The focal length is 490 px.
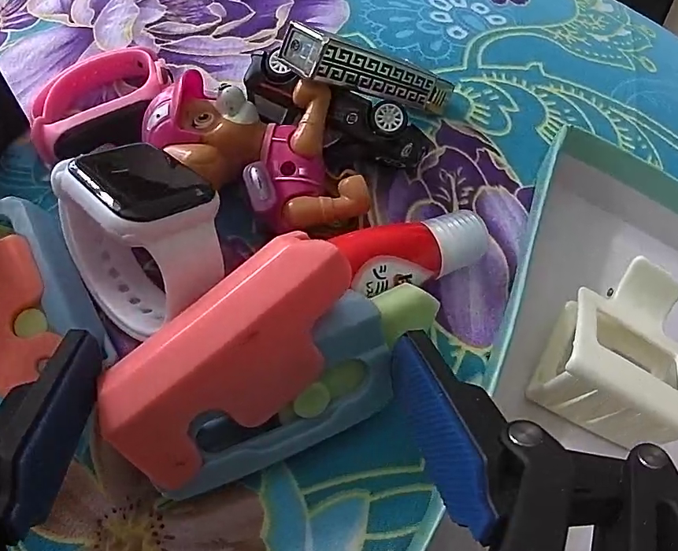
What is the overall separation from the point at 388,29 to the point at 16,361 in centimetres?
21.9

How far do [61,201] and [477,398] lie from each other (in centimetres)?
12.0

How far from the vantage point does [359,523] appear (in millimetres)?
121

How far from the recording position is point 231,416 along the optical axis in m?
0.106

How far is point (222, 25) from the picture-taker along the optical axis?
0.699 feet

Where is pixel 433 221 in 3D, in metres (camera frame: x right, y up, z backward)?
(0.031, 0.017, -0.155)

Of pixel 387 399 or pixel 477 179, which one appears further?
pixel 477 179

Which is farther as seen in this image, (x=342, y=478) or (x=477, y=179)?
(x=477, y=179)

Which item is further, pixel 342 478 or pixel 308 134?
pixel 308 134

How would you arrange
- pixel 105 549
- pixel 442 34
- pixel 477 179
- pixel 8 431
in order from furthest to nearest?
pixel 442 34 > pixel 477 179 > pixel 105 549 > pixel 8 431

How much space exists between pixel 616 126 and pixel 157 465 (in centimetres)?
24.4

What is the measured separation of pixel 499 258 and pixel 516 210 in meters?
0.025

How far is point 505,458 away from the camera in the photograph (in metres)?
0.078

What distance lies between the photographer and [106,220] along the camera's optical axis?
10.4cm

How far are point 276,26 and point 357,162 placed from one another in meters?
0.095

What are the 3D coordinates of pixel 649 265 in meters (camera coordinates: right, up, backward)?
(0.100, -0.001, -0.131)

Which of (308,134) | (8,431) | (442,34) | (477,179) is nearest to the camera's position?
(8,431)

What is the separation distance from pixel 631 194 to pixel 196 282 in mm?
170

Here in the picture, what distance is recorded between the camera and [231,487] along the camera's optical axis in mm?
121

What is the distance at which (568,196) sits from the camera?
0.183m

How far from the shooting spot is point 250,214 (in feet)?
0.529

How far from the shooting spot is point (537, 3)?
0.815ft

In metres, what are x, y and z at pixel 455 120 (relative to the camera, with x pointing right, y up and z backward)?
(0.053, 0.065, -0.199)
